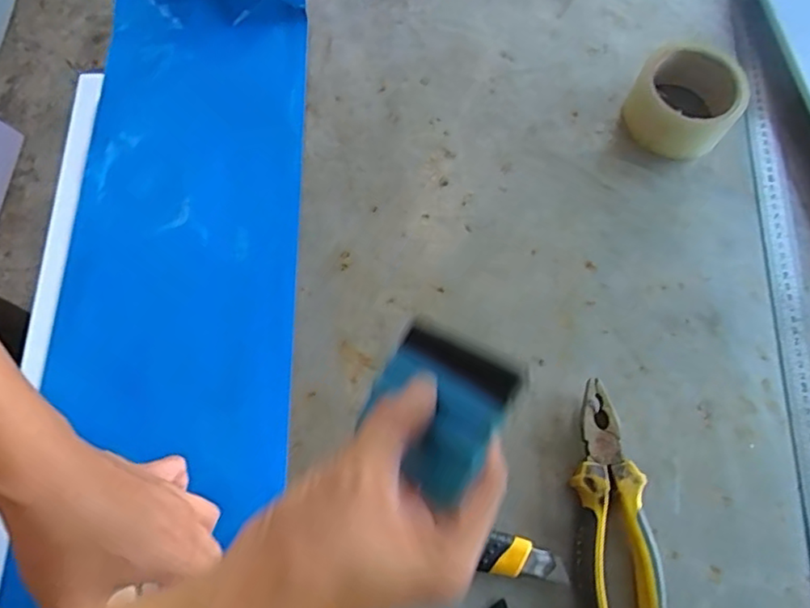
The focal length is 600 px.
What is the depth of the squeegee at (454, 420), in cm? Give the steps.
Edge pixels: (504, 361), (431, 507)
Physical size ~ 8.0 cm
Size in pixels = sqrt((504 - 431)**2 + (507 - 361)**2) = 163 px
Depth = focal length * physical size / size in pixels = 600 * 8.0 / 163 = 29.4 cm
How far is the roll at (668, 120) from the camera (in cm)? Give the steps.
Edge pixels: (715, 50), (657, 154)
Physical size ~ 11.1 cm
Size in pixels = sqrt((715 - 657)**2 + (154 - 50)**2) = 119 px
Depth = focal length * physical size / size in pixels = 600 * 11.1 / 119 = 56.0 cm
